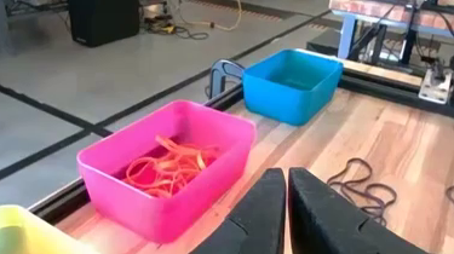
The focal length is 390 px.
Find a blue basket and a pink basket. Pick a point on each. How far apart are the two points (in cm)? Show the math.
Blue basket: at (276, 97), depth ≈ 62.9 cm
Pink basket: at (187, 122), depth ≈ 54.4 cm
Offset in the image plane ≈ 13.5 cm
Depth offset = 62.9 - 54.4 = 8.5 cm
Straight-line distance = sqrt(offset in the image plane^2 + depth offset^2) = sqrt(13.5^2 + 8.5^2) = 16.0 cm
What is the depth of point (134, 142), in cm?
48.1
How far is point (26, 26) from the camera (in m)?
3.786
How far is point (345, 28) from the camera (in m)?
1.807
